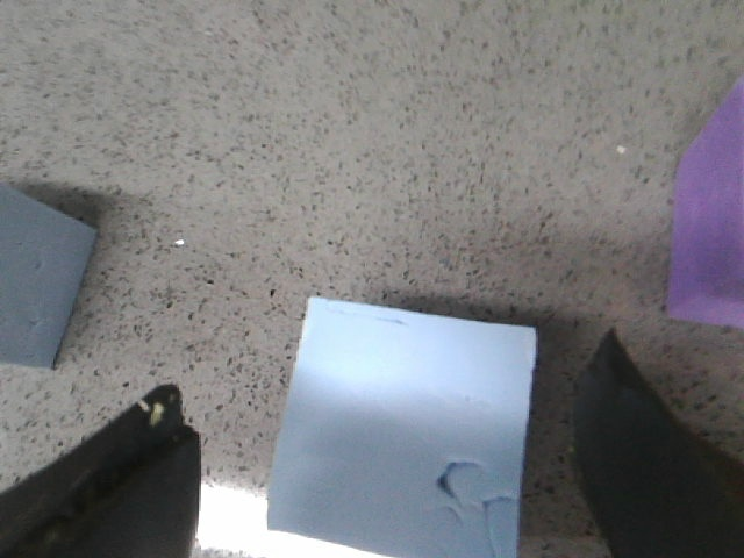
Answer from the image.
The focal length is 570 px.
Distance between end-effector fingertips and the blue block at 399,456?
~0.028 metres
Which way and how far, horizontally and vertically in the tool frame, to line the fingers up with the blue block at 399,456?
0.004 metres right / 0.022 metres down
